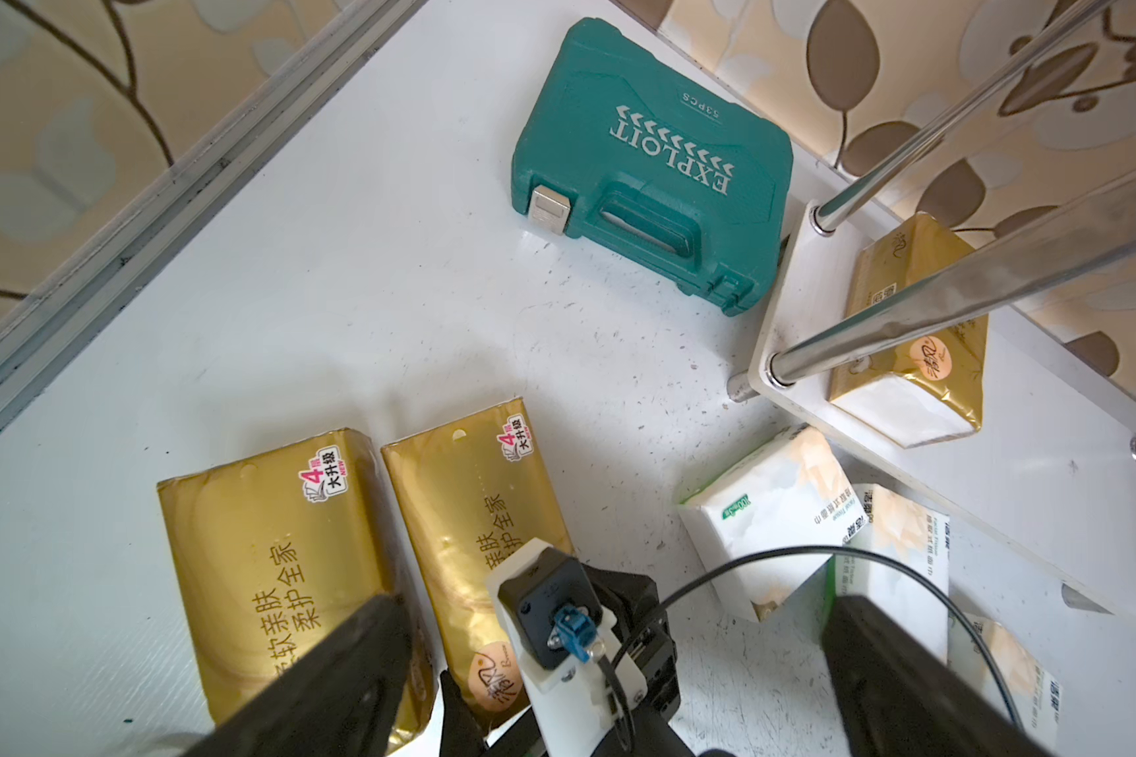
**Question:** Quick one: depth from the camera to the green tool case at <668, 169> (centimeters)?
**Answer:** 38.6 centimeters

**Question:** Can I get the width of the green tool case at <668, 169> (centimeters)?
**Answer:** 23.7 centimeters

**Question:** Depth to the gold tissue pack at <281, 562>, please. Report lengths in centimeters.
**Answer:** 21.5 centimeters

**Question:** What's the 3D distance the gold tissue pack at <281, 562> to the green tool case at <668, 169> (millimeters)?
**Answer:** 368 millimeters

